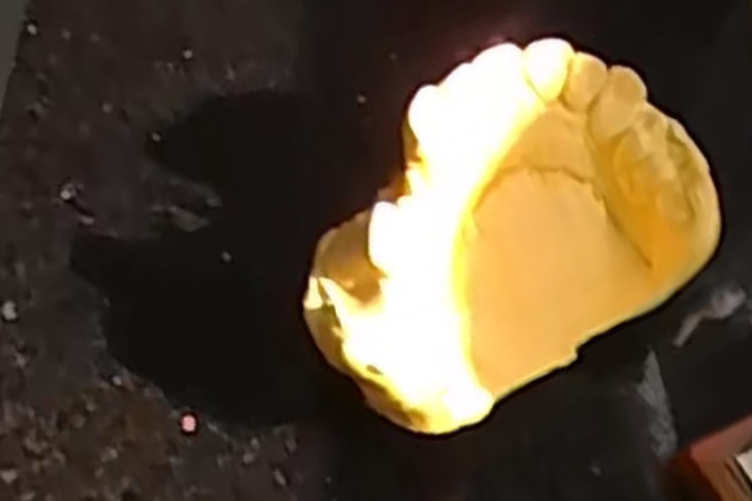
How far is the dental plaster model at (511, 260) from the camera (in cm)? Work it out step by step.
Endpoints: (319, 352), (677, 119)
True size: about 7.1 cm
Size in pixels = sqrt((677 - 319)^2 + (352 - 119)^2) = 427 px
Focal length: about 1170 px
Depth = focal length * true size / size in pixels = 1170 * 7.1 / 427 = 19.5 cm
